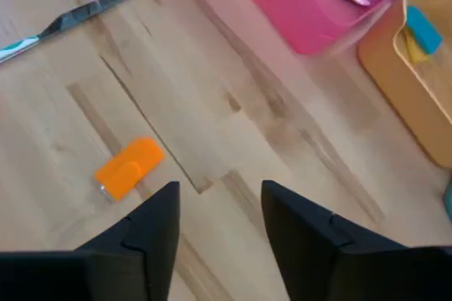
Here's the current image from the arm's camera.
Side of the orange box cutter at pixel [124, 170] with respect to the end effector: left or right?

left

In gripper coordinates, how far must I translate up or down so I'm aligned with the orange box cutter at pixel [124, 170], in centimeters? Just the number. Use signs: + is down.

4.7

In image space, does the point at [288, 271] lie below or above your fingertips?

Below.

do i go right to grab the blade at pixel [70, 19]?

No.

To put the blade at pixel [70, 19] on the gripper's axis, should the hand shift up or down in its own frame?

up

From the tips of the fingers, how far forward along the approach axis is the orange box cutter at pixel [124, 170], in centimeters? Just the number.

12.3

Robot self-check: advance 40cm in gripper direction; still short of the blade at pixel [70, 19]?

No.

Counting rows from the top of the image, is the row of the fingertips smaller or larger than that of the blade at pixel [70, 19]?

Larger.

